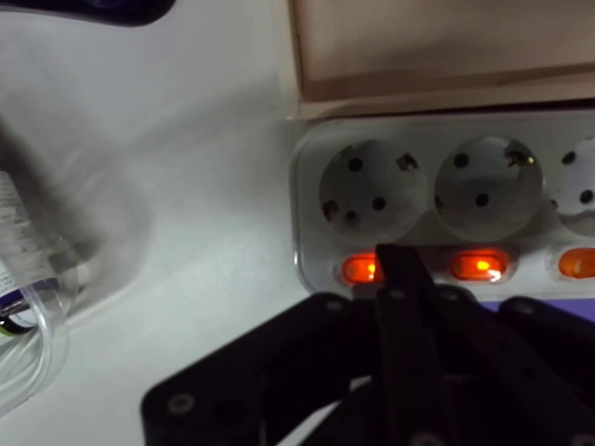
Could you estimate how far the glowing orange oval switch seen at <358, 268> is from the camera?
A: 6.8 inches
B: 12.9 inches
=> A
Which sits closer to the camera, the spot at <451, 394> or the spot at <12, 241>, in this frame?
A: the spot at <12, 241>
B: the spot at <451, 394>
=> B
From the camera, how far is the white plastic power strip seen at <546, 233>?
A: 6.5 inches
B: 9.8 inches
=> A
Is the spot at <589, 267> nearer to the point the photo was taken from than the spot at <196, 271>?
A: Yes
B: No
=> A
